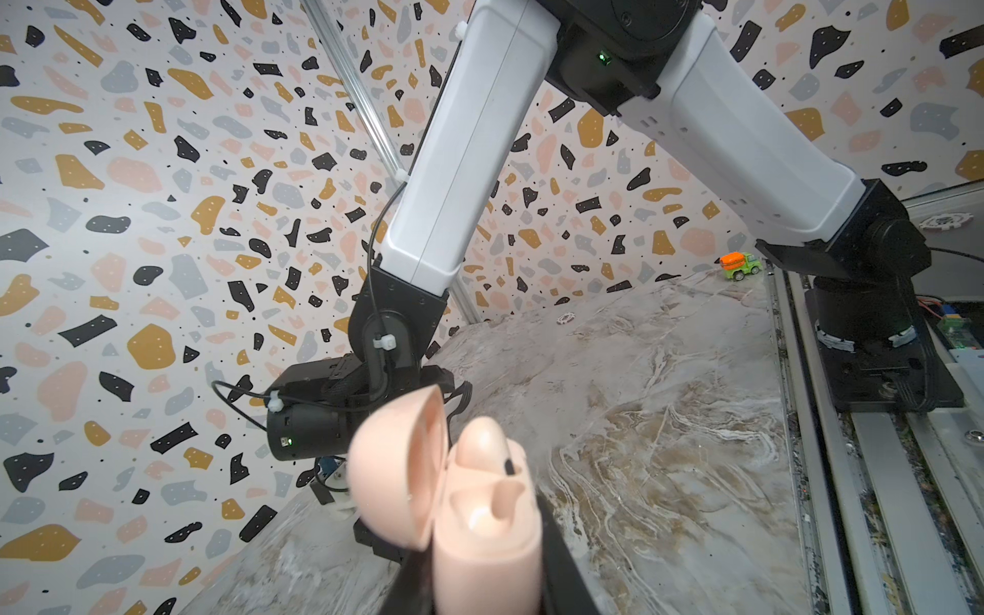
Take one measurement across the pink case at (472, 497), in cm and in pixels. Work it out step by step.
Physical size: about 3.2 cm
Edge pixels: (411, 548), (525, 455)
Apparent size = sqrt((525 - 411)^2 + (548 - 455)^2) = 147 px
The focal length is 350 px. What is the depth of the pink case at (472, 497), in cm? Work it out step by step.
Distance from the camera = focal length * physical size / apparent size = 350 * 3.2 / 147 = 7.6 cm
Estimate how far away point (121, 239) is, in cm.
53.1
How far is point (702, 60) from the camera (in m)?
0.231
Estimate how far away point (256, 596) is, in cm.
45.4
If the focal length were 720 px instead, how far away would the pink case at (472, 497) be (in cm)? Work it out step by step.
Distance from the camera = focal length * physical size / apparent size = 720 * 3.2 / 147 = 15.7 cm
